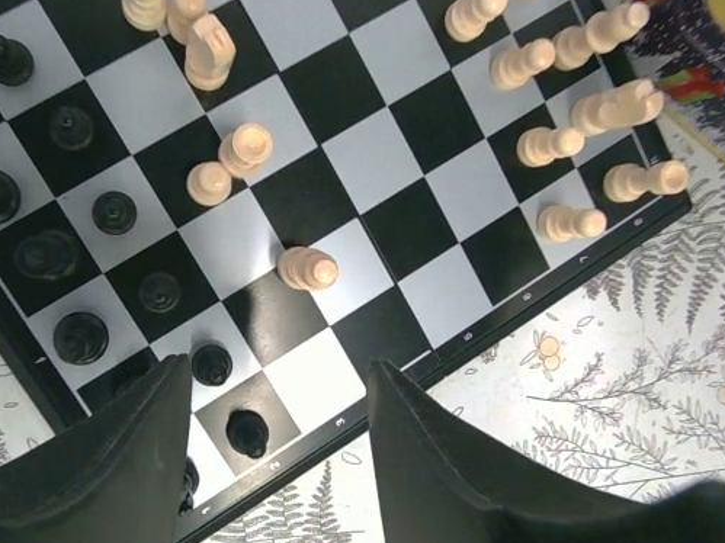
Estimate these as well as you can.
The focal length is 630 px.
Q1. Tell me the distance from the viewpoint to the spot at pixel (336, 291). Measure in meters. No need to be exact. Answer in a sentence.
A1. From the lens, the spot at pixel (336, 291) is about 0.25 m away.

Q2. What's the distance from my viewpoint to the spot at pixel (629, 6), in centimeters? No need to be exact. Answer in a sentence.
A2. The distance between the lens and the spot at pixel (629, 6) is 24 cm.

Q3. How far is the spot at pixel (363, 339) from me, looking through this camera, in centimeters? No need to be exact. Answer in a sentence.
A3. In camera coordinates, the spot at pixel (363, 339) has a depth of 25 cm.

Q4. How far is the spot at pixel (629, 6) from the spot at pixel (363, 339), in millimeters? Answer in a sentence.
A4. The straight-line distance between the spot at pixel (629, 6) and the spot at pixel (363, 339) is 156 mm.

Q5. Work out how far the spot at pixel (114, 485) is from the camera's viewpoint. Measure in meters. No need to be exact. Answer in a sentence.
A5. In camera coordinates, the spot at pixel (114, 485) has a depth of 0.08 m.

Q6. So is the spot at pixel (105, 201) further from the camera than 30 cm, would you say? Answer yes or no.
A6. No.

